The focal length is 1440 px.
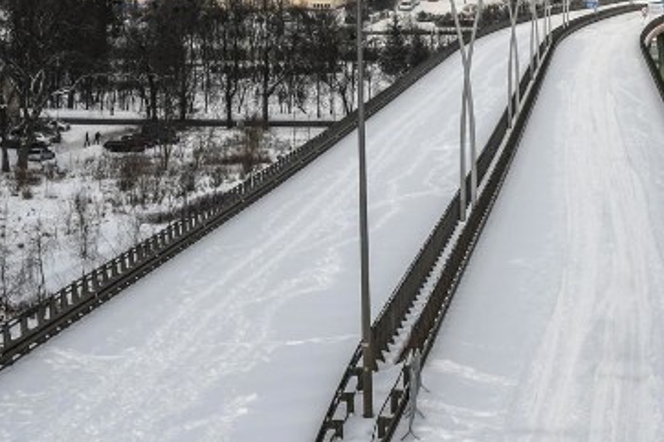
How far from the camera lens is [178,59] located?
7270 centimetres

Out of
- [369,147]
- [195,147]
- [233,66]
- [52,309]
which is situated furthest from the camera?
[233,66]

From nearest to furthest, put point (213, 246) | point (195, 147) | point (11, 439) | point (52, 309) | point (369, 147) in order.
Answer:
point (11, 439) → point (52, 309) → point (213, 246) → point (369, 147) → point (195, 147)

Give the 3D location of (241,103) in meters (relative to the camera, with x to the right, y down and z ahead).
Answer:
(-4.79, -6.26, 77.52)

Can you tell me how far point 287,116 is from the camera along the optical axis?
252ft

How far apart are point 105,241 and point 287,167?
912 centimetres

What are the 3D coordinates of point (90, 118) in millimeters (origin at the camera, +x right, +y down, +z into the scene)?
(-12130, -5252, 74880)

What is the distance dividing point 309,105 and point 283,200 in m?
46.2

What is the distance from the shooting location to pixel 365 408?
19319 millimetres

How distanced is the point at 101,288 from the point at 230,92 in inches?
1892

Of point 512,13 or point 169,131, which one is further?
point 169,131

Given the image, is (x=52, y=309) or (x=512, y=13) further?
(x=512, y=13)

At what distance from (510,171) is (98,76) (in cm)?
4254

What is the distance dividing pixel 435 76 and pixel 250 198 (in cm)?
2929

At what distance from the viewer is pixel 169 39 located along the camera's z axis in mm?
73584

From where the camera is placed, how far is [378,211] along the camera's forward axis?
33695 mm

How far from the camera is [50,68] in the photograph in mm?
72470

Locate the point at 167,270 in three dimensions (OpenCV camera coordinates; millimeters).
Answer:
(-3051, 913, 27769)

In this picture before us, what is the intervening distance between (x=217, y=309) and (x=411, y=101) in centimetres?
2971

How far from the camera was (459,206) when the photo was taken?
31.0 meters

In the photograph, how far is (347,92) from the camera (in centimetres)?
7794

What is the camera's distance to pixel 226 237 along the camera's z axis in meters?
30.7

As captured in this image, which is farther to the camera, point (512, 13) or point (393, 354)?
point (512, 13)
